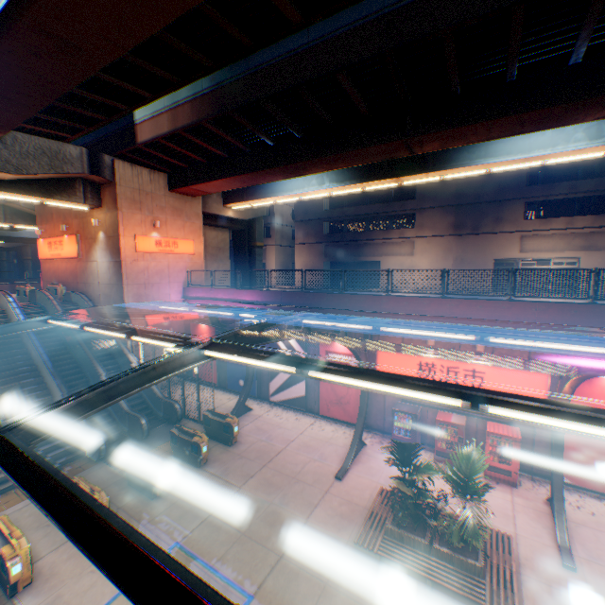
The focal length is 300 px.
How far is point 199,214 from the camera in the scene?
926 inches

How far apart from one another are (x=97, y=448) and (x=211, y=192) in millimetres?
16558

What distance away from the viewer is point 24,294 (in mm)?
21250

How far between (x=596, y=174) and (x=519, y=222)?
6.40 meters

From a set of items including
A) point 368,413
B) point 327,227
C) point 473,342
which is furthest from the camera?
point 327,227

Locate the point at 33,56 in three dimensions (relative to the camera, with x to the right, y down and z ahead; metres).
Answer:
(-6.82, -6.25, 7.67)

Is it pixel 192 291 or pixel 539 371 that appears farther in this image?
pixel 192 291

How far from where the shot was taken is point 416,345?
14117 millimetres

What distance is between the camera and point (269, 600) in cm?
777

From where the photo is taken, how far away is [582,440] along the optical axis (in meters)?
11.2

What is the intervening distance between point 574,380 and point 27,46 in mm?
17055

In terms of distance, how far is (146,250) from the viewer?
1988 cm

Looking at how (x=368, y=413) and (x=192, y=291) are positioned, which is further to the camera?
(x=192, y=291)

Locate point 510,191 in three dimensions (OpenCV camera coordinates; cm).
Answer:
(1955, -1042, 2838)

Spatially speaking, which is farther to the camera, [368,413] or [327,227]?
[327,227]

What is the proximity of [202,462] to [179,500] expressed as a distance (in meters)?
2.06

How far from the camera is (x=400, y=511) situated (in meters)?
8.72

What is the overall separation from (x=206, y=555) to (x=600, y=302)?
97.8ft

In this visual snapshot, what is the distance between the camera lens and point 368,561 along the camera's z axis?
28.2 ft

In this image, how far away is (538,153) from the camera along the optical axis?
14797mm

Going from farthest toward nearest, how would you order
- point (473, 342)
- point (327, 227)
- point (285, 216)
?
point (285, 216), point (327, 227), point (473, 342)

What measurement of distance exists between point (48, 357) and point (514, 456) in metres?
22.1

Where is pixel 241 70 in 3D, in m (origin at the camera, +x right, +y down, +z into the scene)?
(-2.55, -9.72, 12.66)
